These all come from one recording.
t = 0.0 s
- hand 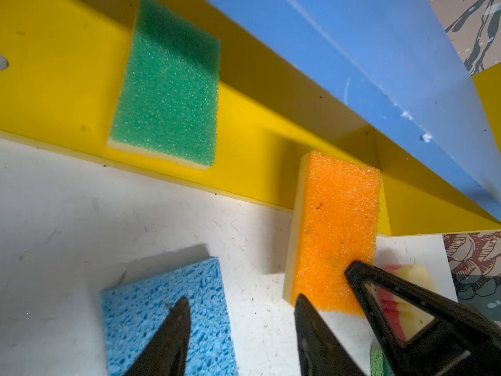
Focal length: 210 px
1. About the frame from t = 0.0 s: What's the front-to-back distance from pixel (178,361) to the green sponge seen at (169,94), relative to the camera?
6.9 centimeters
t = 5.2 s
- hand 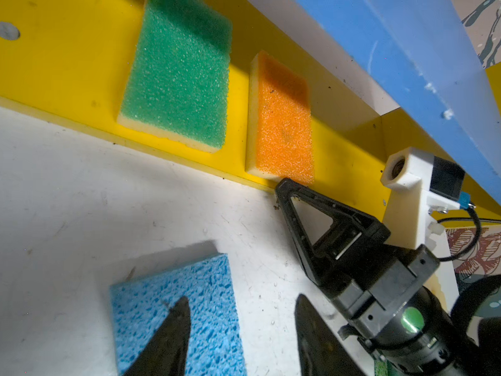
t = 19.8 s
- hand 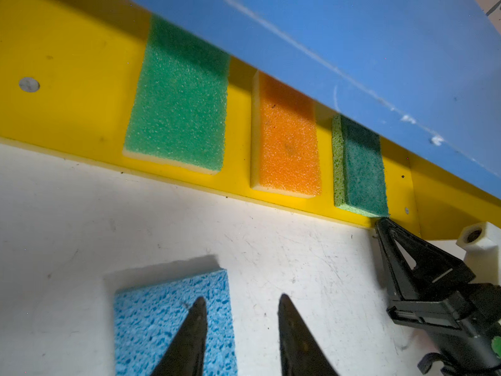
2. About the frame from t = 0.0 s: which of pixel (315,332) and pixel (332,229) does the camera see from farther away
Pixel (332,229)
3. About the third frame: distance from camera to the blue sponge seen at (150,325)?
13.1 centimeters
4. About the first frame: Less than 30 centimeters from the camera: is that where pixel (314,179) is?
Yes
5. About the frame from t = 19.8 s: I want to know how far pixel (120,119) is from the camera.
15.1 centimeters
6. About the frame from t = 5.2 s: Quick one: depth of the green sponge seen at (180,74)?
14.5 centimeters
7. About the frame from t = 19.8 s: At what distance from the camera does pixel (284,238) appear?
21.6 centimeters
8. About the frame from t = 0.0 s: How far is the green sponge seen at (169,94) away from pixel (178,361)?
14.4 centimeters
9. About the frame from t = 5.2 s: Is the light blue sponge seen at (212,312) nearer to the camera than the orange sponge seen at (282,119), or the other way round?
The light blue sponge
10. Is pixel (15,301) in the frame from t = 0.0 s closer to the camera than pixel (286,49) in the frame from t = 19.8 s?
No
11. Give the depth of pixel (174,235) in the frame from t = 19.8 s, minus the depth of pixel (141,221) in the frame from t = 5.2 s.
2.2 centimeters
